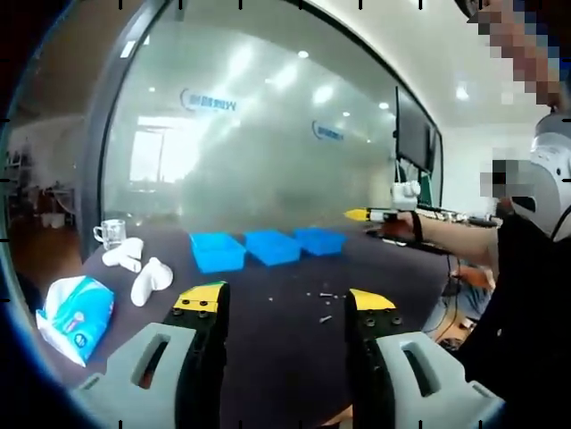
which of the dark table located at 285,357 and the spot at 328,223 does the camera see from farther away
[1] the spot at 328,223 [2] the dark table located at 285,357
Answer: 1
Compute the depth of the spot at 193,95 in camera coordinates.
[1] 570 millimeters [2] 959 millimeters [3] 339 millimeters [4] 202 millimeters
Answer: 1
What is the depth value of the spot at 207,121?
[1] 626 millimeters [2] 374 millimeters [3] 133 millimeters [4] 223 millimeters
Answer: 1
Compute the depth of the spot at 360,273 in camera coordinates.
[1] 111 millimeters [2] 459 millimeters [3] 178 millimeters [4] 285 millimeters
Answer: 2
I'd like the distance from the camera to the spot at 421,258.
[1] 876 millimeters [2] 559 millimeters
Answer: 2
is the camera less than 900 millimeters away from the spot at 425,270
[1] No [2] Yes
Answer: 2
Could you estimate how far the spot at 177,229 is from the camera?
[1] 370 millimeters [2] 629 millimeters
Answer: 2
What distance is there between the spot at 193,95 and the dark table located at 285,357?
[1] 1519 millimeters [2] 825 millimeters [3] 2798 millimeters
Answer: 2
